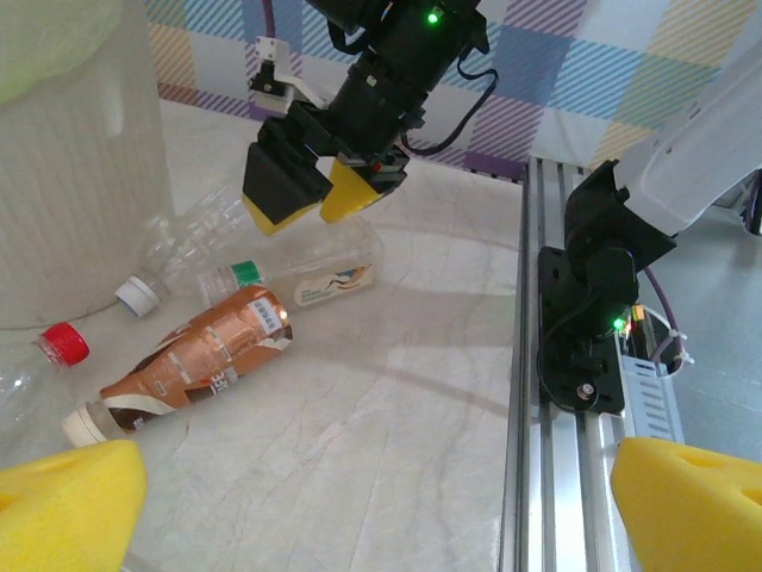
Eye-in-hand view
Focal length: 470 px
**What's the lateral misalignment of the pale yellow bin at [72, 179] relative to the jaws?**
left: 0.202 m

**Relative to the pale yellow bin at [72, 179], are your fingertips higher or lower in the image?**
lower

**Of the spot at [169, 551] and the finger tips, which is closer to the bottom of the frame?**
the spot at [169, 551]

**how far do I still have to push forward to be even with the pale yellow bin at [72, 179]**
0.242 m

